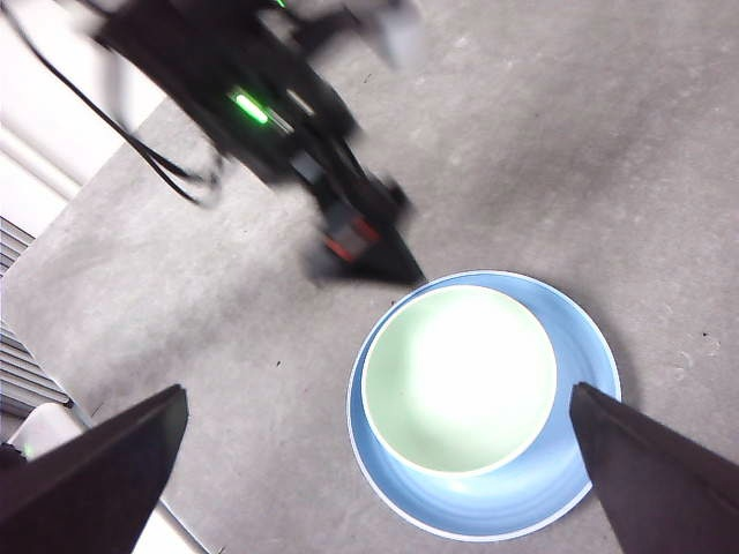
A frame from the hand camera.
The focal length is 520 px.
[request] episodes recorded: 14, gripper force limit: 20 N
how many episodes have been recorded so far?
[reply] 14 episodes
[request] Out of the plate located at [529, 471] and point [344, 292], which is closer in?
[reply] The plate located at [529, 471]
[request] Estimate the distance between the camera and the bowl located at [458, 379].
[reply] About 0.408 meters
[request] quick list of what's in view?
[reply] A blurry black robot arm with cables, a pale dish on a blue one, a grey surface, and two dark gripper fingers at the edges.
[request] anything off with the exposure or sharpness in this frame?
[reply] The robot arm is motion-blurred and the pale dish is overexposed in the middle.
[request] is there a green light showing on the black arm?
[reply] Yes, there is.
